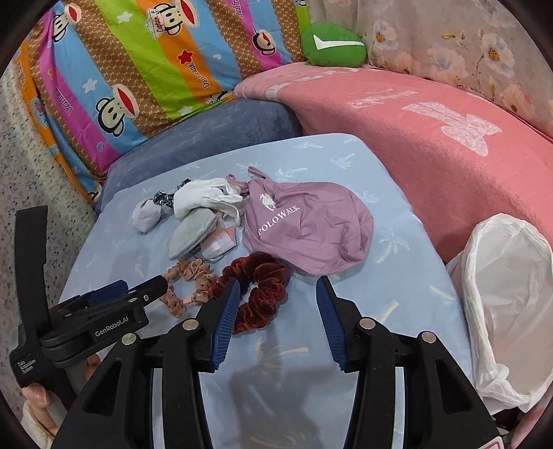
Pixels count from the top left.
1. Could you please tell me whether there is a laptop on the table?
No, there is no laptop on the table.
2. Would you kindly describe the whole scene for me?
A black robotic gripper reaches over a table with a pale blue covering, where fabric items such as a purple bag, scrunchies and some light-coloured cloths are gathered. Behind the table are a colourful fabric with cartoon monkey faces, a pink covering with a floral pattern and a green object. A white plastic liner is open on the right, and part of a person's hand shows at the lower left.
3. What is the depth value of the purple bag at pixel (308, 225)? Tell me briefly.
212 millimetres from the camera.
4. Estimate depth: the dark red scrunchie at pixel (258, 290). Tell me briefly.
Roughly 184 millimetres.
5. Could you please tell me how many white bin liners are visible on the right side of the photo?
There is one white bin liner on the right side.
